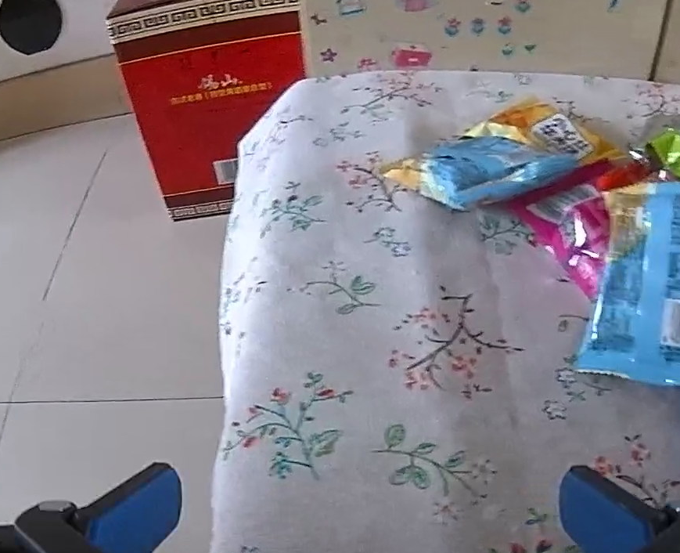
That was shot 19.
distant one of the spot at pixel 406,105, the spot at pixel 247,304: spot at pixel 406,105
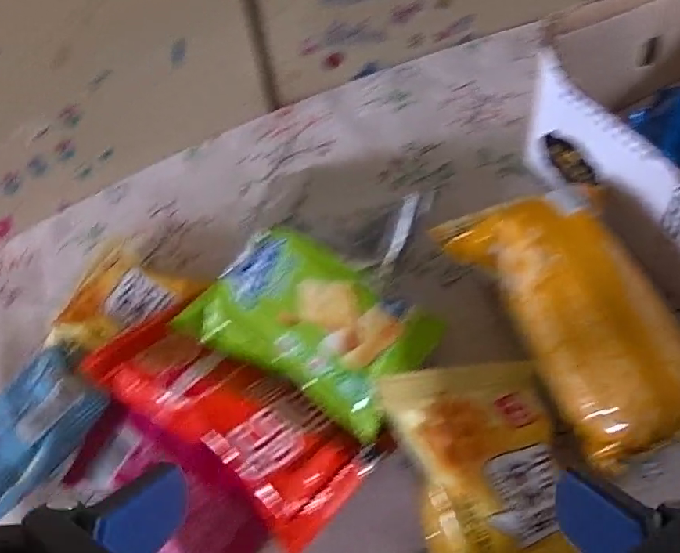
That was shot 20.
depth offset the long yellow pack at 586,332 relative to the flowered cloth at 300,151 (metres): -0.138
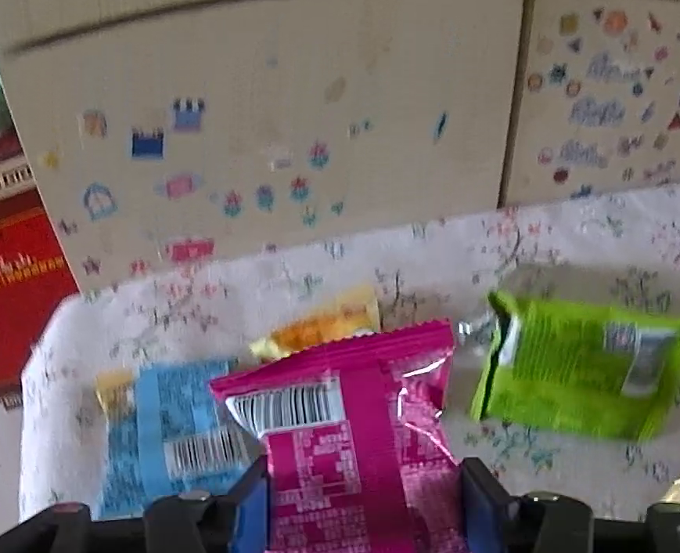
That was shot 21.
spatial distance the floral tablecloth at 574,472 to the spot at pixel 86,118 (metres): 0.276
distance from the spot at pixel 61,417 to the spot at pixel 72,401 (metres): 0.010
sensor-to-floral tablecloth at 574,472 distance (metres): 0.217
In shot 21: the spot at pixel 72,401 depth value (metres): 0.263
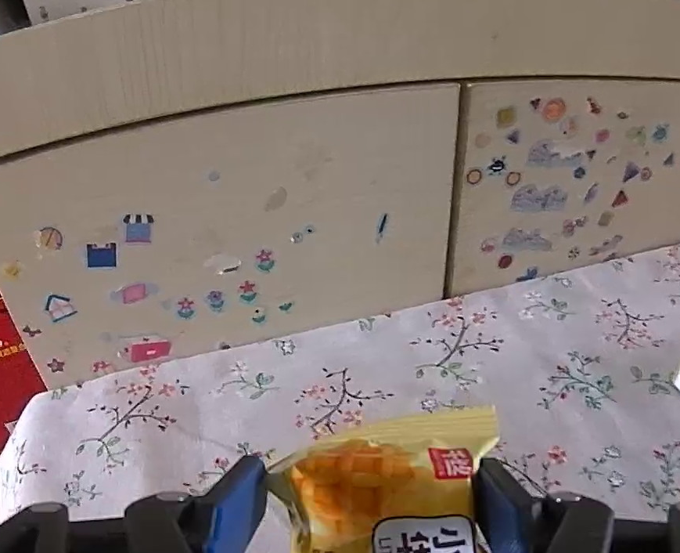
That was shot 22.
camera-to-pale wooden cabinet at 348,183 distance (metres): 0.313
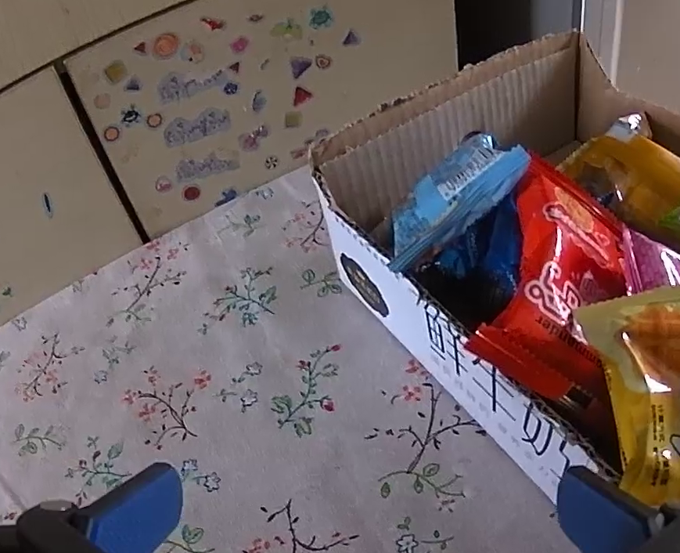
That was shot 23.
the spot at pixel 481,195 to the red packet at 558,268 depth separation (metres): 0.031
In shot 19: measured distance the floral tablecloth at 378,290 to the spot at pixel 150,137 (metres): 0.490
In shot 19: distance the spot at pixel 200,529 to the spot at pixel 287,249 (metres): 0.332
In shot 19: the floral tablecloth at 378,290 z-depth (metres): 0.260
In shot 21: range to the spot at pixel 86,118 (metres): 0.262
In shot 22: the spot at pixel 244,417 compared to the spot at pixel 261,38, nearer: spot at pixel 261,38
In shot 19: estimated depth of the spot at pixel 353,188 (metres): 0.314
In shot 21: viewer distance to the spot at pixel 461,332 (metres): 0.285
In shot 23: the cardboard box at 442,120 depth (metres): 0.294
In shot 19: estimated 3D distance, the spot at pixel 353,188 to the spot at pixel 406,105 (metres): 0.096
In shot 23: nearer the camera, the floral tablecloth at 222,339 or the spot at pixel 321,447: spot at pixel 321,447
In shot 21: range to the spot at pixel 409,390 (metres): 0.141
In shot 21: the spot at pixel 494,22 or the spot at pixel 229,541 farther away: spot at pixel 494,22
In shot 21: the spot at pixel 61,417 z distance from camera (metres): 0.257
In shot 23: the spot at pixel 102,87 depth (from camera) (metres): 0.317
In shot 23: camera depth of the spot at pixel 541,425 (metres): 0.187
